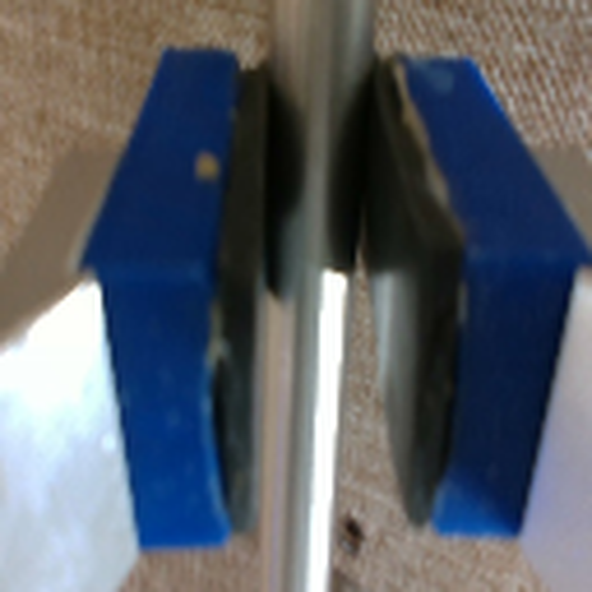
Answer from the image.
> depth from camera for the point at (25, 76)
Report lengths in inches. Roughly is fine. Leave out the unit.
11
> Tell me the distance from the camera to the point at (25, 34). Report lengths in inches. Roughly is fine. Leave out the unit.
11
